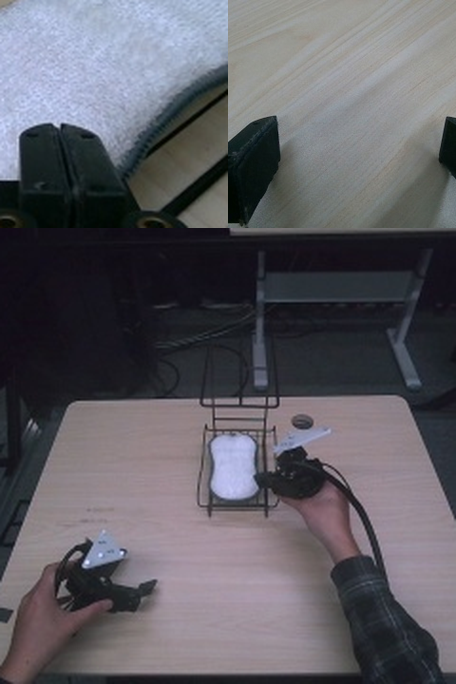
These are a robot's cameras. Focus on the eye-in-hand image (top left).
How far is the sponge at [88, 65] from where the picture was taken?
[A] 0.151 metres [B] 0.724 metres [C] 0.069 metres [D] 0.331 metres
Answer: [A] 0.151 metres
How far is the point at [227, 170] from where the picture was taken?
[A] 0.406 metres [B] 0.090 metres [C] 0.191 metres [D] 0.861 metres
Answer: [C] 0.191 metres
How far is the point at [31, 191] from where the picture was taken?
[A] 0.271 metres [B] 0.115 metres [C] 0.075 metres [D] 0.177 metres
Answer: [C] 0.075 metres
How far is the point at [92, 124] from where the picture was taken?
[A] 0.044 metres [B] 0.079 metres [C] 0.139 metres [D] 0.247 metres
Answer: [C] 0.139 metres
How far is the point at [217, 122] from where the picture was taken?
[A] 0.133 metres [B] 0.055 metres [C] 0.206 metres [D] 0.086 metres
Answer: [C] 0.206 metres
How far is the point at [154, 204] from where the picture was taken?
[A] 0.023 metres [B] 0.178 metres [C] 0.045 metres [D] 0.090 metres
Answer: [B] 0.178 metres
